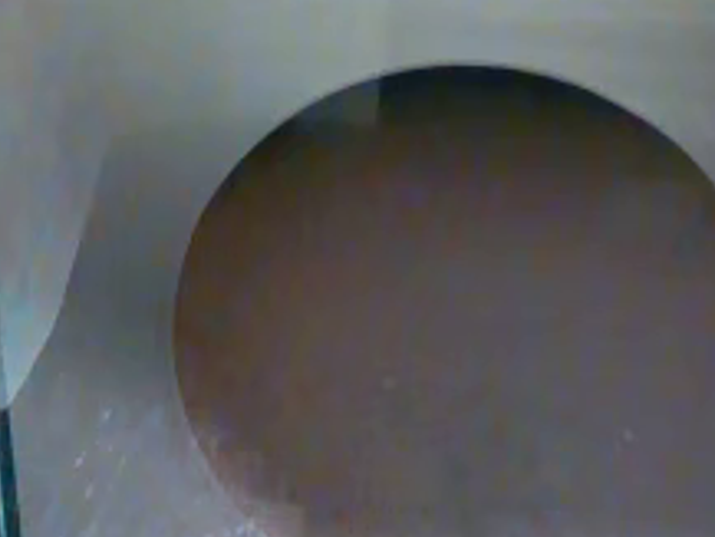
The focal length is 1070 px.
Please tell me the depth of pixel column 176, row 176 as seen from the camera. Report lengths in cm. Reply in plain English.

It's roughly 7.9 centimetres from the lens.

In this picture, how far from the camera is pixel column 624, row 74? Report lengths in cm. Reply in plain English.

Around 7.2 centimetres.

Checking: how far is pixel column 285, row 248 from my camera right now? Report lengths in cm. Reply in plain English.

About 8.0 centimetres from the camera.

What's the 3D distance pixel column 176, row 176 to pixel column 499, row 222? Report lengths in cm. Reply in plain English.

Just about 2.4 centimetres.

How distant is pixel column 255, row 367 from pixel column 34, row 70? Report lengths in cm. Reply in plain English.

approx 2.7 centimetres

Depth estimate for pixel column 255, row 367, please. Report lengths in cm. Reply in plain English.

8.3 centimetres or so.

Kindly provide the distance between pixel column 304, row 1 and pixel column 285, row 248. Report lengths in cm. Reply in plain English.

It's about 1.8 centimetres.

